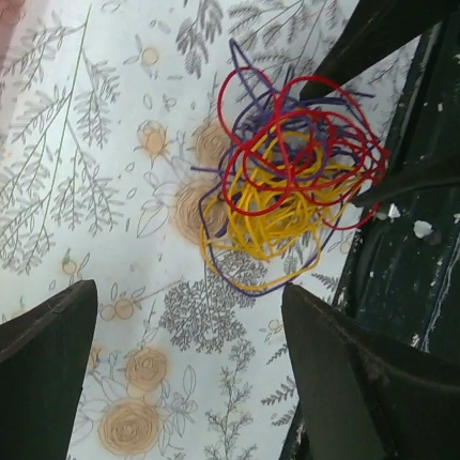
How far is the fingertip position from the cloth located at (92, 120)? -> Around 139 mm to the cloth located at (92, 120).
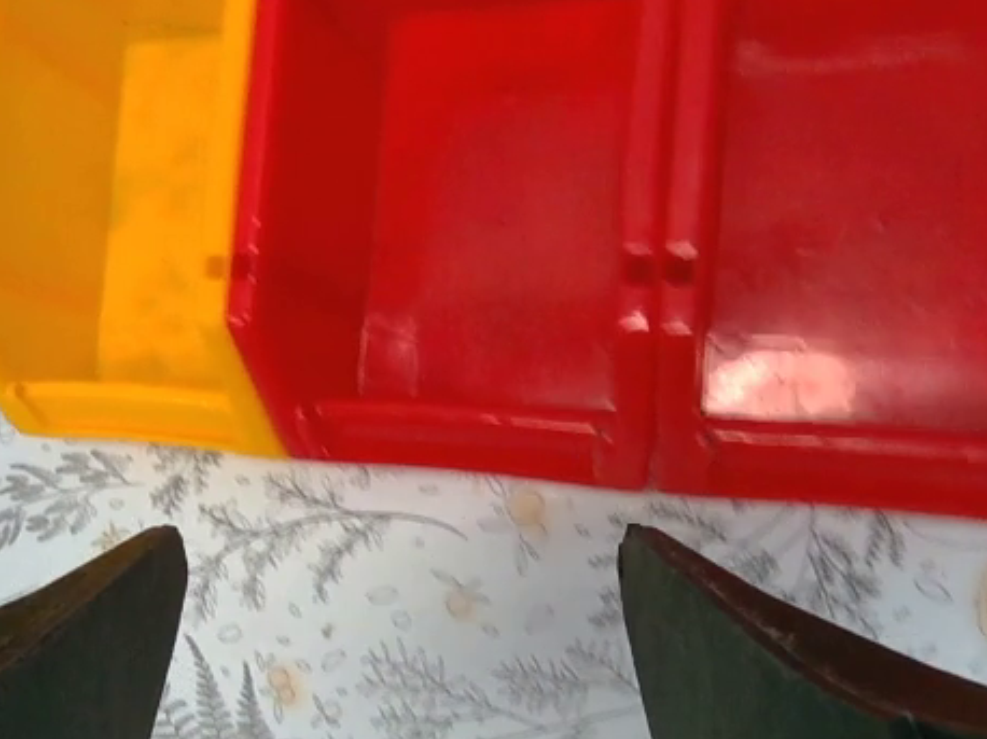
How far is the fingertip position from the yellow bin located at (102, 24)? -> Around 286 mm to the yellow bin located at (102, 24).
